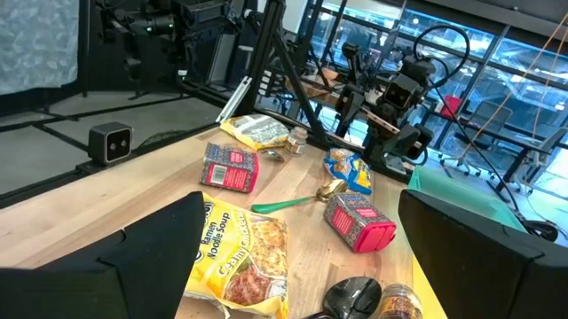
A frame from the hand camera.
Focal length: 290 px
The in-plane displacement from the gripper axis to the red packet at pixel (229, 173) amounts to 9 centimetres to the left and 11 centimetres down.
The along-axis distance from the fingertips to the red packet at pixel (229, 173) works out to 29 centimetres.
